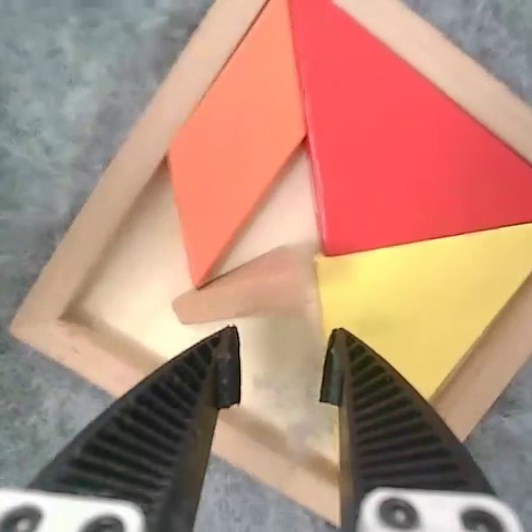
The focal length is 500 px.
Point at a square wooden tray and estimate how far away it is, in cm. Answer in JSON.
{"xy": [109, 238], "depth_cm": 13.6}
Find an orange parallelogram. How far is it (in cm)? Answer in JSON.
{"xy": [242, 166], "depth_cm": 12.8}
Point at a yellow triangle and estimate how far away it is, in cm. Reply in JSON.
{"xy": [436, 299], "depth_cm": 13.6}
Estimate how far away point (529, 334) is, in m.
0.140
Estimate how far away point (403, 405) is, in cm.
10.0
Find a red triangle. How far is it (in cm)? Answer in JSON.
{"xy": [412, 143], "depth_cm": 13.0}
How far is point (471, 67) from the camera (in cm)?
12.8
